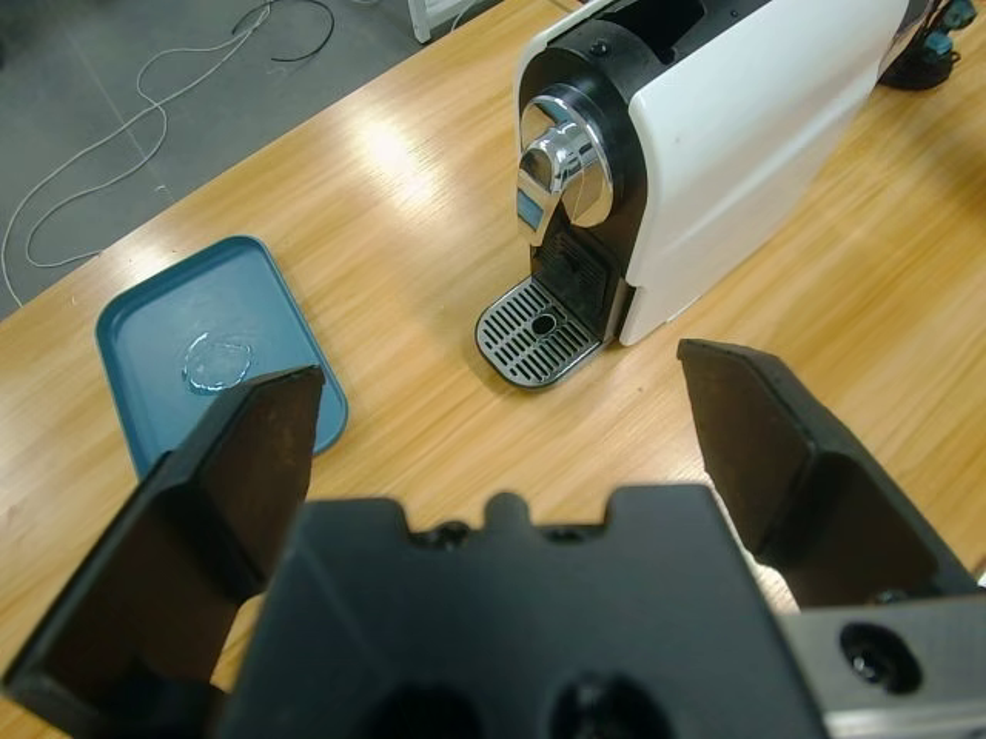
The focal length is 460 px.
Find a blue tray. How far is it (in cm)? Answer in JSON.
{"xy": [217, 322], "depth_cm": 41.2}
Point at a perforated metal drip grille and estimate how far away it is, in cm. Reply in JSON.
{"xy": [529, 337], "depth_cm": 35.8}
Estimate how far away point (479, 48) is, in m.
0.50
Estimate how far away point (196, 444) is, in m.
0.08
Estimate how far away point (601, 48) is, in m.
0.18
